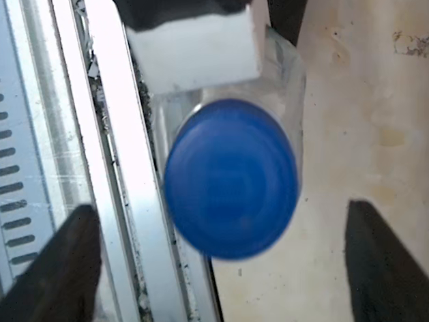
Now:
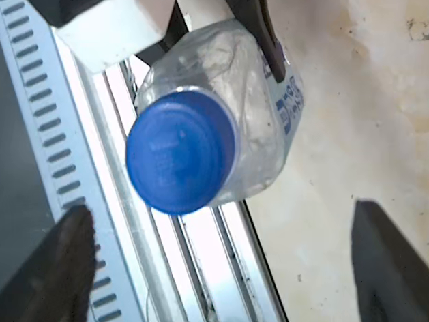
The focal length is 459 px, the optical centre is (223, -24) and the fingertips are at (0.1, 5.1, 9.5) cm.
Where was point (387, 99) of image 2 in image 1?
[359, 108]
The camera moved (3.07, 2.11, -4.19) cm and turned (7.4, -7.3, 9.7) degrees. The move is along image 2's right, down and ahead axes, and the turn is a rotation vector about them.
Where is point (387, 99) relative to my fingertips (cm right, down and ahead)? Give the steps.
In image 1: (359, 108)
Lens distortion: small
Without the rotation = (359, 108) rotated by (-7.4, 7.3, -9.7) degrees = (461, 151)
Parallax in x = 461 − 387 = 74 px
Pixels from centre = 461 − 223 = 238 px
Depth = (focal length × move right − pixels from centre × move ahead) / parallax = (459 × 3.07 − 238 × (-4.19)) / 74 = (1409.13 − (-997.22)) / 74 = 2406.35 / 74 = 32.5 cm
Right of the camera ≈ 11.6 cm
Down from the camera ≈ 8.1 cm
Offset = (right, down, depth) − fingertips = (11.6, 8.1, 32.5) − (0.1, 5.1, 9.5) = (11.5, 3.0, 23.0) cm
If I closed now, would that point be between the fingertips? no
